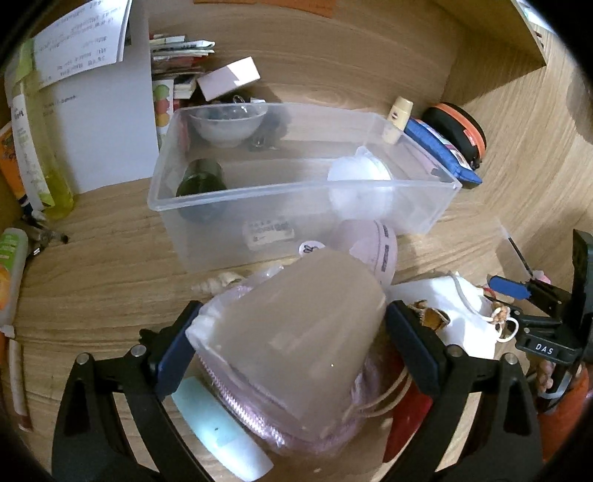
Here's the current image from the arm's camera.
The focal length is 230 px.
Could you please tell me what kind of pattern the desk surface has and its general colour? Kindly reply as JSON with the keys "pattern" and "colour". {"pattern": "wood grain", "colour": "light brown"}
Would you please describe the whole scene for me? A black two-fingered gripper is over a cluttered wooden desk, with a pale beige object and a shiny light purple item between its fingers. Behind them is a clear plastic bin with a few things in it, and around it are bottles, papers and other small items. Another black gripper-like device is visible at the right.
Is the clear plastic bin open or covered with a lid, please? Open, with no lid on.
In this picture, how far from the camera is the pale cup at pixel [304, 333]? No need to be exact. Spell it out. Three inches.
